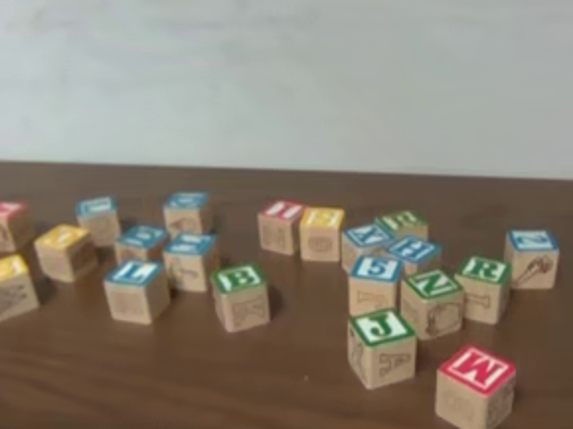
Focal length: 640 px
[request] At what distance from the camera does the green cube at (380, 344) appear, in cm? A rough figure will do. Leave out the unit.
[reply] 35
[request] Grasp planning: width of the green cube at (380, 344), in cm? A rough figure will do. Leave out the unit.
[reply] 4
